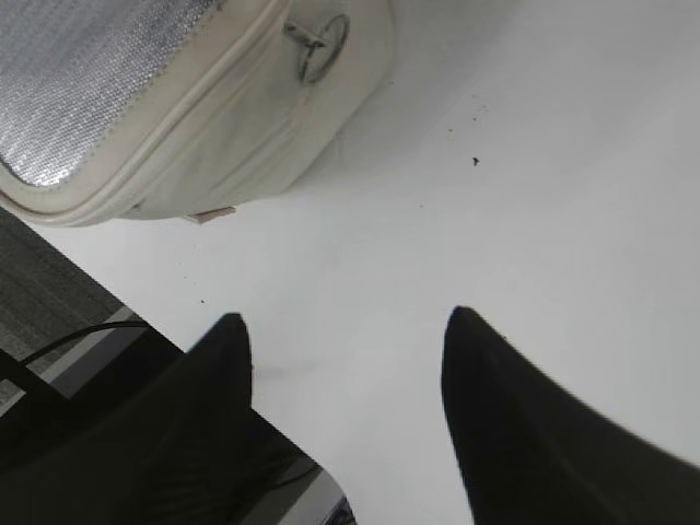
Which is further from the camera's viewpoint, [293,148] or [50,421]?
[50,421]

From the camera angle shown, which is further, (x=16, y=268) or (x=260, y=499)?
(x=16, y=268)

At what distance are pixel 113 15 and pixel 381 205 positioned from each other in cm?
15.7

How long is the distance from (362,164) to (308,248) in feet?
0.186

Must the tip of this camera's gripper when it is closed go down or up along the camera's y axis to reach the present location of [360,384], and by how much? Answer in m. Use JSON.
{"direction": "down", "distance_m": 0.055}

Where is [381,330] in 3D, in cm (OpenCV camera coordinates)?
(1.6, 4.9, 29.7)

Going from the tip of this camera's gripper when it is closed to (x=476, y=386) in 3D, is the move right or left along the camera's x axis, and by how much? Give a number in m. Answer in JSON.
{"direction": "right", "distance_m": 0.023}

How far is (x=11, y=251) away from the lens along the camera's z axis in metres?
1.328

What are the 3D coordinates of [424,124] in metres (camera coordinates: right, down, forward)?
(0.037, -0.060, 0.274)

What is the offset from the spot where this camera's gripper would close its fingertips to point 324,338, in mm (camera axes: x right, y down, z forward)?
(-15, 30, 187)

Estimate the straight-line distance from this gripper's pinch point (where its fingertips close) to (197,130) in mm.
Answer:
88

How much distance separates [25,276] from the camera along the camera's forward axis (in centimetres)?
132.6

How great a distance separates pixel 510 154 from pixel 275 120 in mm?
122

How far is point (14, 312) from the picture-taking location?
1347 millimetres

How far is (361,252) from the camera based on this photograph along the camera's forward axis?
29.4 cm

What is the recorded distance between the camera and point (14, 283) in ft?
4.389

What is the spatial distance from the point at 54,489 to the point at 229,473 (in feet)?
0.155

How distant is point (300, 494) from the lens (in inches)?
26.68

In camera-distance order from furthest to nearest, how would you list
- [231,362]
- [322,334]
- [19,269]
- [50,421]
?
1. [19,269]
2. [50,421]
3. [322,334]
4. [231,362]

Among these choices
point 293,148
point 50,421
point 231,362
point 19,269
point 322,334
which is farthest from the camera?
point 19,269

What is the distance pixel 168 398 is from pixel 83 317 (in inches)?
54.11

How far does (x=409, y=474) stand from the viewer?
30.4cm

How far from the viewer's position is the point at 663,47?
239 millimetres

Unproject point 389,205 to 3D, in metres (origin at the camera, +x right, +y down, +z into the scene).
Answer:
(0.020, -0.020, 0.285)

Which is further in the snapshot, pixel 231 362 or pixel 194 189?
pixel 194 189

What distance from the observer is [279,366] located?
0.319m

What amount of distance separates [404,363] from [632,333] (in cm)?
11.4
